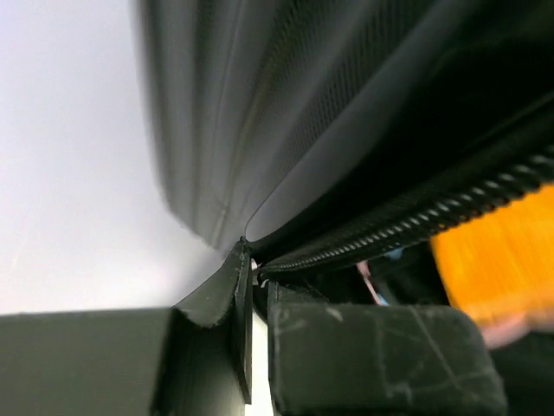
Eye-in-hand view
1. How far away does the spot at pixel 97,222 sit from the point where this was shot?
38.7 cm.
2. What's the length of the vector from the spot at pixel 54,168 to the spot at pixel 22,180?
3.0 cm.
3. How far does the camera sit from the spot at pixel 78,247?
38.1 cm.
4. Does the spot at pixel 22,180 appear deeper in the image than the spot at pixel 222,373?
Yes.
